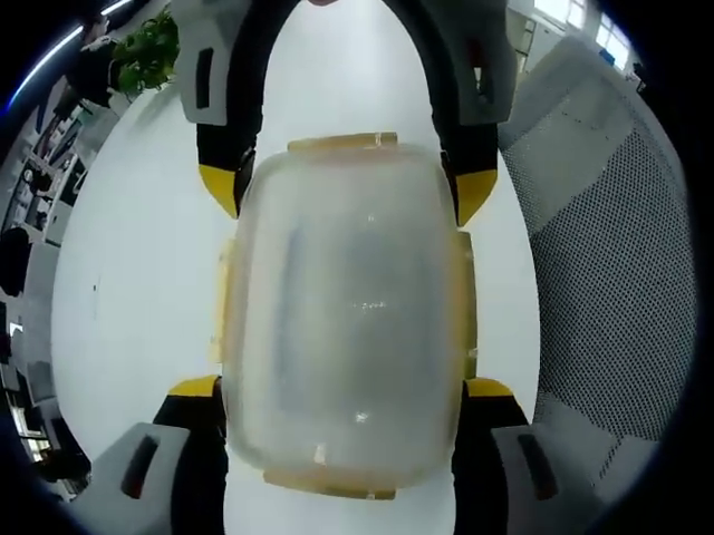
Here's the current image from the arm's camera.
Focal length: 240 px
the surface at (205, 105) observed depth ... 6.4 centimetres
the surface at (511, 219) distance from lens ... 16.5 centimetres
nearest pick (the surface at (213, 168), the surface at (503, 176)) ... the surface at (213, 168)
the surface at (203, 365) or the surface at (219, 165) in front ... the surface at (219, 165)
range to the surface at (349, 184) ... 15.7 centimetres
